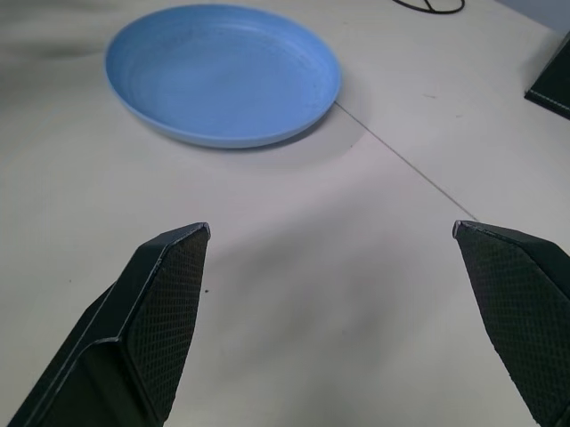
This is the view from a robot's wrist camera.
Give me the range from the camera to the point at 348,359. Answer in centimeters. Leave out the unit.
19.8
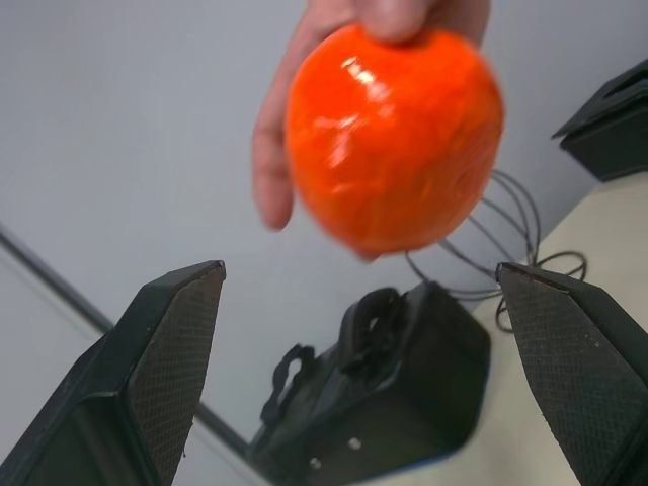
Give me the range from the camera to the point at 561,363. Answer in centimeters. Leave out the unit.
7.7
